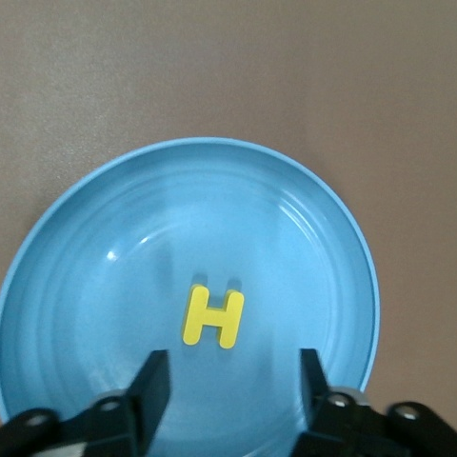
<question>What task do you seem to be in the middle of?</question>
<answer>Probably picking up or placing a letter on a plate.</answer>
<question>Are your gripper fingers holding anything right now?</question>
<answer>No, they're empty.</answer>
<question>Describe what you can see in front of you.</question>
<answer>A round blue plate sits on a plain brown surface, with a yellow letter H lying on it. My two black gripper fingers reach in from the bottom of the view, open and on either side of the letter.</answer>
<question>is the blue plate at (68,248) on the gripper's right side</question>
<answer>No</answer>
